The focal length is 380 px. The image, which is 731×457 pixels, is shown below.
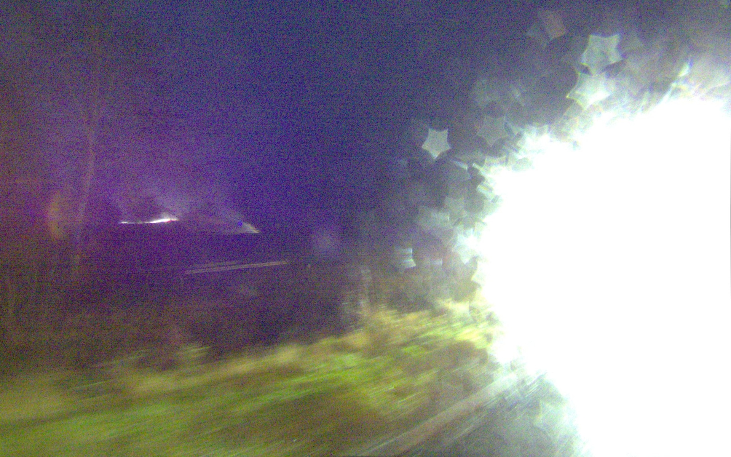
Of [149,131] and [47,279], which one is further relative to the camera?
[149,131]

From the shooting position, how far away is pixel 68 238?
55.8 ft

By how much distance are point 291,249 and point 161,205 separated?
45.4 m

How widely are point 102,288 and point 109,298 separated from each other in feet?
2.90

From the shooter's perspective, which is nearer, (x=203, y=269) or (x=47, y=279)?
(x=47, y=279)

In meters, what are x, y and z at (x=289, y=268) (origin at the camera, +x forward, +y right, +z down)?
(34.75, -6.54, 3.94)

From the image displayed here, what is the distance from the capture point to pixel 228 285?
127 feet

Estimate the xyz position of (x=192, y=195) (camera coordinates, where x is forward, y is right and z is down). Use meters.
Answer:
(23.68, -10.54, -1.75)

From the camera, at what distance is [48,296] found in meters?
17.2

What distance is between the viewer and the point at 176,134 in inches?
923

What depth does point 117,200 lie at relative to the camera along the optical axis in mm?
21380

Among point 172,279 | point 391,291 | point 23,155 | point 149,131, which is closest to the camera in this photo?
point 391,291

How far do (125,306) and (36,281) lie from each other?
6156 millimetres

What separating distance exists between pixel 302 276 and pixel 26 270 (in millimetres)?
18024

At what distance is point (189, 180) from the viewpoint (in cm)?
2350

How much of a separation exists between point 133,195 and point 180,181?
11.9 feet

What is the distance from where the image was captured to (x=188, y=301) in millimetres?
23391

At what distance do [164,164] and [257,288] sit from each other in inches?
565

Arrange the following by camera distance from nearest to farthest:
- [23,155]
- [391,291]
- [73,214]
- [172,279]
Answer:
[391,291]
[73,214]
[23,155]
[172,279]

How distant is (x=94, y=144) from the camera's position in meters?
20.9

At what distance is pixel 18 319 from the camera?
17.3 metres

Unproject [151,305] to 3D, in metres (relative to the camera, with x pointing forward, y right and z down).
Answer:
(21.89, -12.10, 4.52)

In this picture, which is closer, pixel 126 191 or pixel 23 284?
pixel 23 284
